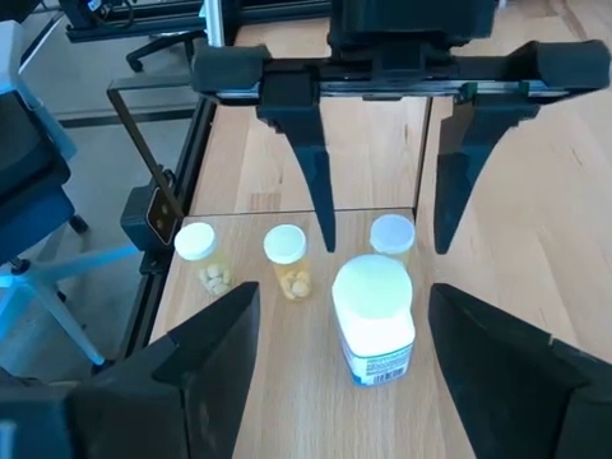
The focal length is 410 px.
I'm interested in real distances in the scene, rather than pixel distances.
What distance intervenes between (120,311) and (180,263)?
1072 mm

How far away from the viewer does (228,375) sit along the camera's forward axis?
76mm

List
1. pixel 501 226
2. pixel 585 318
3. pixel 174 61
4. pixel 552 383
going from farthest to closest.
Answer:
pixel 174 61, pixel 501 226, pixel 585 318, pixel 552 383

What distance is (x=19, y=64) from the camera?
78.3 centimetres

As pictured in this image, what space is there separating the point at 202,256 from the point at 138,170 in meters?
1.551

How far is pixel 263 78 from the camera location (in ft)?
0.599

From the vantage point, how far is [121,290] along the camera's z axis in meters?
1.313

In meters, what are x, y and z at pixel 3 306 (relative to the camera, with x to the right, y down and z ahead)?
(-0.872, 0.222, 1.180)

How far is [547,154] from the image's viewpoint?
0.414 metres

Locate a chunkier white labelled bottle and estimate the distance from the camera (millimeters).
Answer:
(376, 318), 199 millimeters

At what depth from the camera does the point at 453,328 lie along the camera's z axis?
0.093 meters

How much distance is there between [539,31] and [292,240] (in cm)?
51.5

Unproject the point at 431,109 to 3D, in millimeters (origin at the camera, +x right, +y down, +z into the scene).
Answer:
(147, -141, 476)

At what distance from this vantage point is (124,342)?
335 mm

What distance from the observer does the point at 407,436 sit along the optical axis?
0.238 metres

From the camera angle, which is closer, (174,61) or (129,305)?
(129,305)

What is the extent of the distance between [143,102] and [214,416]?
2.156 meters

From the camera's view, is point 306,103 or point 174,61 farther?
point 174,61
